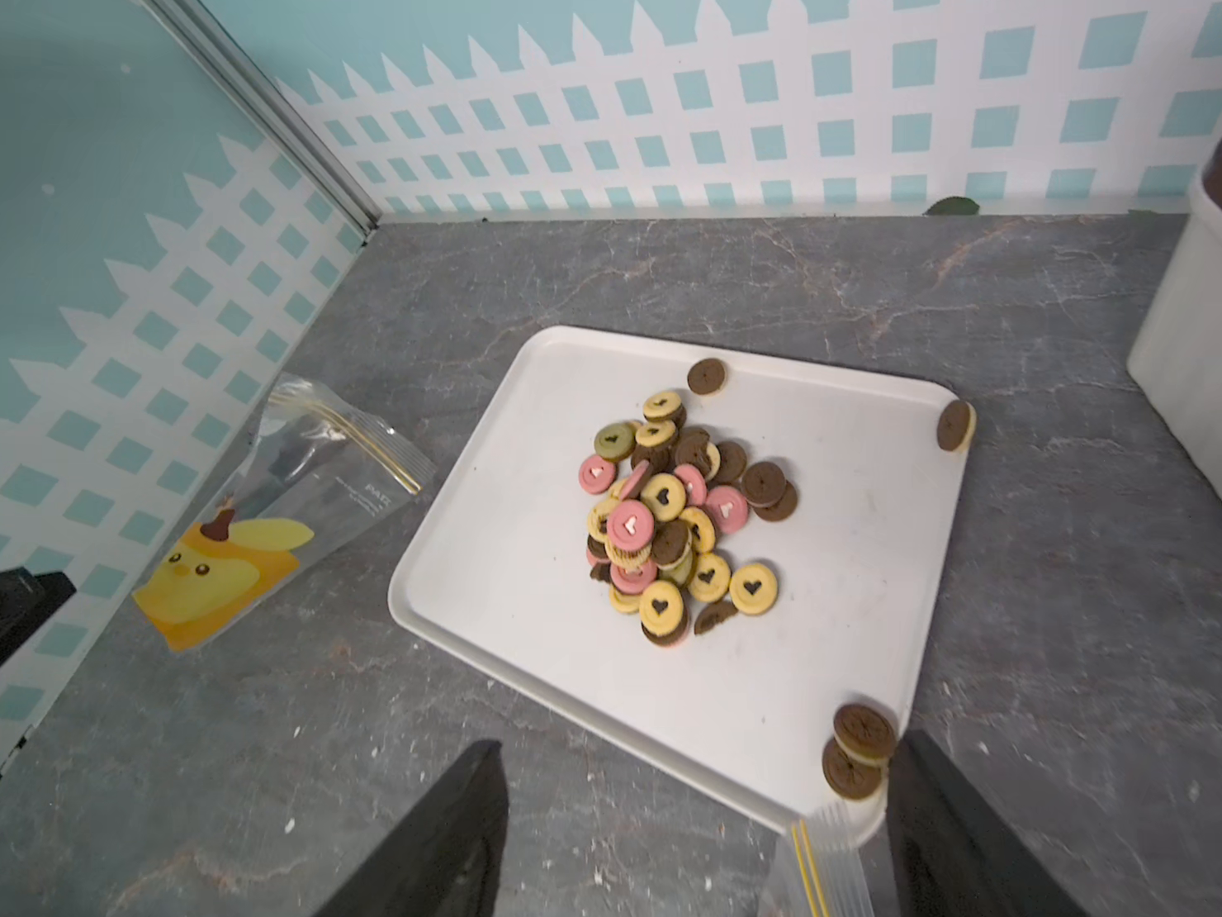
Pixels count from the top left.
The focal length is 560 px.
Would you say the white tray at (x=721, y=707) is farther from the viewer than the ziploc bag at (x=330, y=470), or closer to the viewer? closer
In terms of width, is the white tray at (x=721, y=707) larger than 140 mm? True or false? true
In the camera view, which way is the ziploc bag at (x=330, y=470) from the white tray at (x=721, y=707): left or right? left
